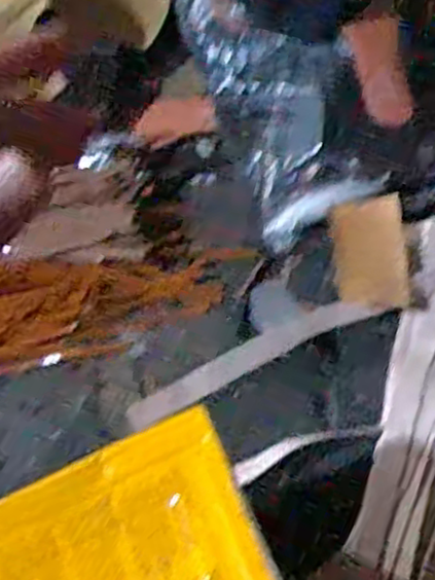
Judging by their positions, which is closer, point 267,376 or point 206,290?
point 267,376

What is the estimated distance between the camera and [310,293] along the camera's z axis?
2.866 ft

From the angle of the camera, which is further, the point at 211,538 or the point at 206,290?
the point at 206,290

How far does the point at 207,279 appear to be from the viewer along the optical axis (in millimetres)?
987

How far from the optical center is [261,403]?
0.79 metres

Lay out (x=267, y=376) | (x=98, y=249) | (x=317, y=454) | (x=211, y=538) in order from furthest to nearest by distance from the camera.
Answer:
1. (x=98, y=249)
2. (x=267, y=376)
3. (x=317, y=454)
4. (x=211, y=538)

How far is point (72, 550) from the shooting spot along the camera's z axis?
51.8 cm

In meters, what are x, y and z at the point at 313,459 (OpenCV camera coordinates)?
(0.094, 0.165, 0.740)

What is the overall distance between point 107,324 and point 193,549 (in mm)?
468

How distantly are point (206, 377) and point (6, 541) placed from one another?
348mm

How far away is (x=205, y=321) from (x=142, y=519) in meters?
0.47

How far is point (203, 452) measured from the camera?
53.3cm

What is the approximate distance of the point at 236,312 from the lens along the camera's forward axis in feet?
3.19

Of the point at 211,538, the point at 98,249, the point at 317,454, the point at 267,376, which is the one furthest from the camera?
the point at 98,249

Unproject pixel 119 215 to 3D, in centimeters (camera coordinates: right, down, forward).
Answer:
(-12.6, -9.8, 94.1)

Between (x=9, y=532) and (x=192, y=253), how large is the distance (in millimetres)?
522

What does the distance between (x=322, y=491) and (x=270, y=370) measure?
0.527ft

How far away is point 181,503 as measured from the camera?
0.52m

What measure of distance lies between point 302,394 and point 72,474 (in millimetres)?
327

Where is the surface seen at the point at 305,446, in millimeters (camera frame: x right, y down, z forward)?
(88, 155, 749)

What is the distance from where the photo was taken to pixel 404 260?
2.860ft

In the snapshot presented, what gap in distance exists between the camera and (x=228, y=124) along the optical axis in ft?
3.30

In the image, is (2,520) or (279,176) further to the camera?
(279,176)
